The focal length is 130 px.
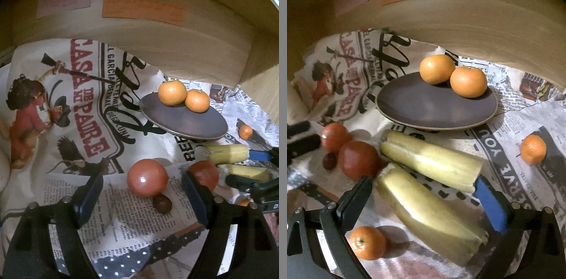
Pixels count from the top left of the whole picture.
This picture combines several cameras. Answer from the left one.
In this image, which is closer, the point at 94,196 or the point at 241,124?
the point at 94,196

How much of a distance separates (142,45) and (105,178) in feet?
1.045

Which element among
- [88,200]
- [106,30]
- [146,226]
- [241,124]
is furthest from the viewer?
[241,124]

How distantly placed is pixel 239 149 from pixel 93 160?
0.241m

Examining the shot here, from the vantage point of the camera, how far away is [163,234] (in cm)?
11.5

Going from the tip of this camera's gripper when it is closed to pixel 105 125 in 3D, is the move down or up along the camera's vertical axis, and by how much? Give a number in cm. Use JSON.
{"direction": "up", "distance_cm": 6.0}

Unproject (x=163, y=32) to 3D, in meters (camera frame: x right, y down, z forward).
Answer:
(0.061, -0.277, 0.256)

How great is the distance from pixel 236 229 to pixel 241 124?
0.290 metres

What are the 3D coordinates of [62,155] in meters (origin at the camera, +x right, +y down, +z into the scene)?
(-0.118, 0.024, 0.177)

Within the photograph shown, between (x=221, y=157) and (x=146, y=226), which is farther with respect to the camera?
(x=221, y=157)

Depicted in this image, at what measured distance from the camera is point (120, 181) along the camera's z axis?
0.166 m

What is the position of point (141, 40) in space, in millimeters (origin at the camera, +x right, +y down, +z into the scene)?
(3, -251, 268)

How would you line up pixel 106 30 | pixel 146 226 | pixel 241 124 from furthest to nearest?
pixel 241 124 > pixel 106 30 > pixel 146 226

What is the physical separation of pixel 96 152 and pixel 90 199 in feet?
0.396

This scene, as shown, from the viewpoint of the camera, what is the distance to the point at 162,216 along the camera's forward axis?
0.440 feet

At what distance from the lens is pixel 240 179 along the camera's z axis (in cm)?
12.6

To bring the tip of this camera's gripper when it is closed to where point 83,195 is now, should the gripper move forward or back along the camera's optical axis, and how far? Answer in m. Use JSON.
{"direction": "back", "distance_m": 0.054}

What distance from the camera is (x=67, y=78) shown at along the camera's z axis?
188 mm

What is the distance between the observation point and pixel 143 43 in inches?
10.82

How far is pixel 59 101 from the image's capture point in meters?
0.202

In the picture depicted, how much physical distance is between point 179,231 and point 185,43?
41.8cm

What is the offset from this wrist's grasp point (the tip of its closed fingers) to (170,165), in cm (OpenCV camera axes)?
(4.3, 0.5, 6.1)

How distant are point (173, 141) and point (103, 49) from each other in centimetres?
20.3

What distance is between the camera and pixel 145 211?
0.137 m

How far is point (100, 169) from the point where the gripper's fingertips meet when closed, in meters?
0.073

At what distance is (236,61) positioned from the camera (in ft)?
1.065

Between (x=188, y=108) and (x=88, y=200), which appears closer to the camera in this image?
(x=88, y=200)
